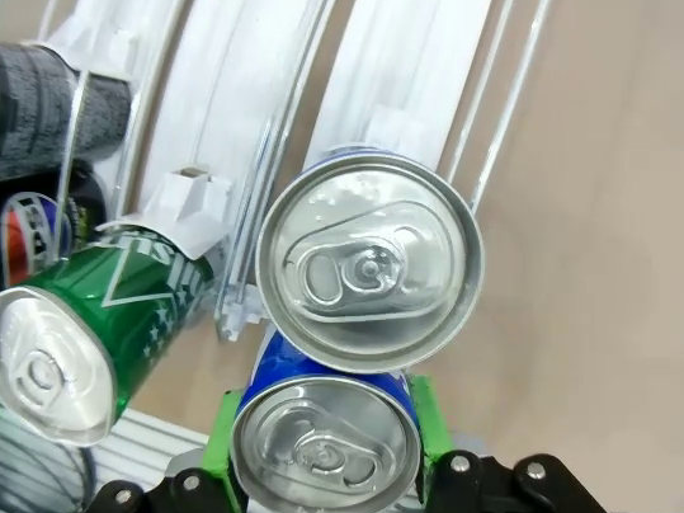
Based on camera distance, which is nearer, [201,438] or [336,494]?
[336,494]

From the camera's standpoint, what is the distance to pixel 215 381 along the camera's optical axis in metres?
0.270

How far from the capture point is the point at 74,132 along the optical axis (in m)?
0.164

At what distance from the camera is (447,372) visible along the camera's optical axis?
0.873 feet

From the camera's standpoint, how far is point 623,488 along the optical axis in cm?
29.4

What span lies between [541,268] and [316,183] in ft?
0.625

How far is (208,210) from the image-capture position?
223mm

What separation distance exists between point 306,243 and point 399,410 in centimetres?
4.7

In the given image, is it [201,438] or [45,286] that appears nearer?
[45,286]

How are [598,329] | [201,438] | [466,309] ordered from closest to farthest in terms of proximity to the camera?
[466,309], [598,329], [201,438]

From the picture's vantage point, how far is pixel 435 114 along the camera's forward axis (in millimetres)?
222

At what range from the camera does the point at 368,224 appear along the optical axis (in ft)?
0.335

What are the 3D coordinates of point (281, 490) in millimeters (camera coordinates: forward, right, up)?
(113, -17, -63)

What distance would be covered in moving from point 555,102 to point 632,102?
2.08 inches

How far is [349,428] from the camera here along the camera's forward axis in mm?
111

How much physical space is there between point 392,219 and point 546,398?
23.1cm

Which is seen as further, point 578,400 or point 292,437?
point 578,400

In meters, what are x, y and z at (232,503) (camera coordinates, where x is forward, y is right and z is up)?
(0.101, -0.028, -0.061)

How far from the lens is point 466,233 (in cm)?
10.3

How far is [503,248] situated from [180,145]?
18.2 centimetres

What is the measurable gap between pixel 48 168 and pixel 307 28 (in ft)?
0.452

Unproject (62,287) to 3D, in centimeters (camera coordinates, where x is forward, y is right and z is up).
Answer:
(11.3, -7.9, -0.8)

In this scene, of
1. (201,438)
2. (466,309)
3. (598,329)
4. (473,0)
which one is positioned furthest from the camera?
(201,438)
